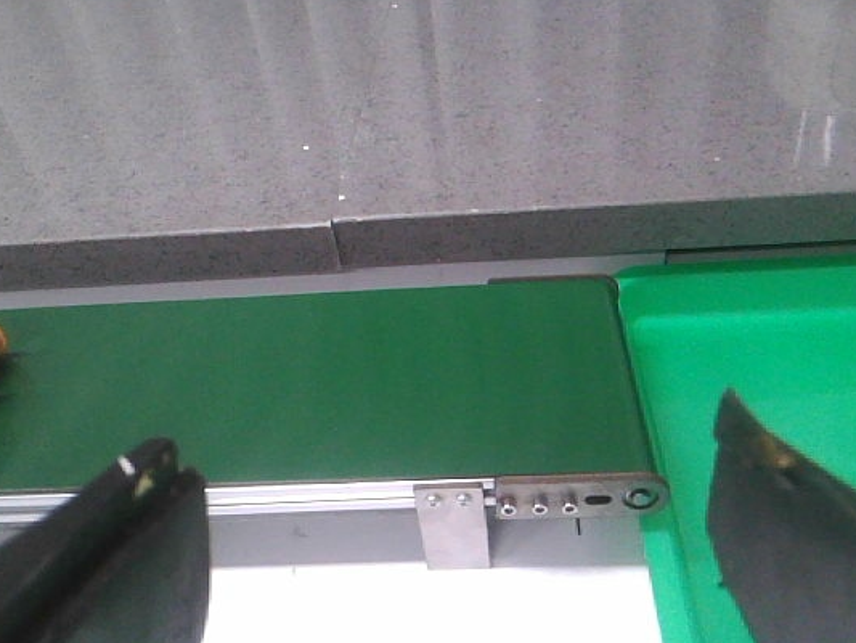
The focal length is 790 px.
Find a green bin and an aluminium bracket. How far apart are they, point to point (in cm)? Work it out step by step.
Green bin: pixel (795, 357), depth ~ 51.6 cm
Aluminium bracket: pixel (455, 523), depth ~ 39.6 cm
Gap across the image ~ 23.4 cm
Depth gap = 51.6 - 39.6 = 12.0 cm
Straight-line distance = sqrt(gap across the image**2 + depth gap**2) = sqrt(23.4**2 + 12.0**2) = 26.3 cm
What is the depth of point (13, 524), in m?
0.406
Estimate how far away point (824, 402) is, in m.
0.484
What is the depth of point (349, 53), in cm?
77.5
